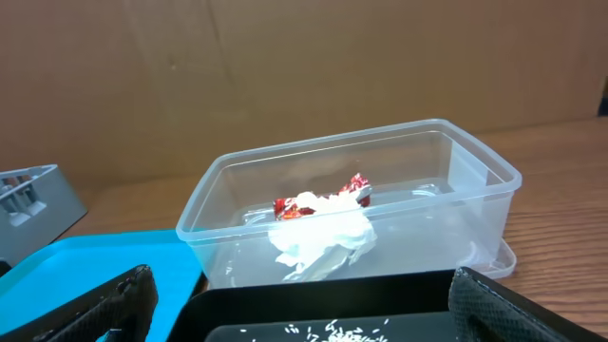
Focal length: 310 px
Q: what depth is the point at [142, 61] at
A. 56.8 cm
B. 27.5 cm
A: A.
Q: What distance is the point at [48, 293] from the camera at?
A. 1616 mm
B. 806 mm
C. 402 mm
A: C.
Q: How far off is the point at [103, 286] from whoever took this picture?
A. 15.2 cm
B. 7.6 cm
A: B.
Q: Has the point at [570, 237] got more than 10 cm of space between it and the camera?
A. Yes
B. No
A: A.
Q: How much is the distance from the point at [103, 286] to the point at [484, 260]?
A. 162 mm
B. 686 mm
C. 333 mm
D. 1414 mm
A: C.
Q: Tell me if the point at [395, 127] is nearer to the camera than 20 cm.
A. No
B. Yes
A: A.
